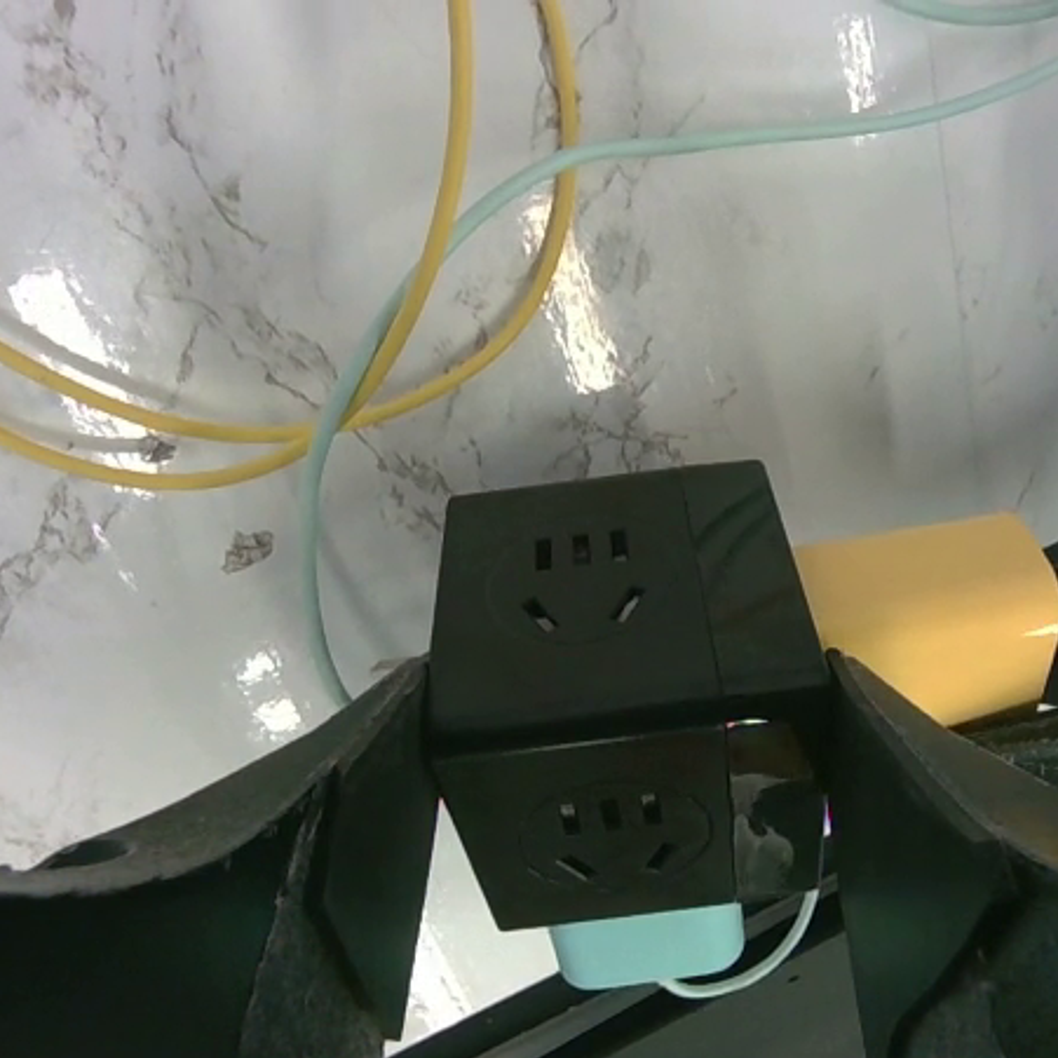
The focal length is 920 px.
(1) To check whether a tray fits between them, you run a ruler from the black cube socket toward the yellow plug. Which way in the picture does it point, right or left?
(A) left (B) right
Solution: (B)
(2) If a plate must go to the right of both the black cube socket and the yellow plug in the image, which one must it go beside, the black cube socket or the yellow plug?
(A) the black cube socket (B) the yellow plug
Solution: (B)
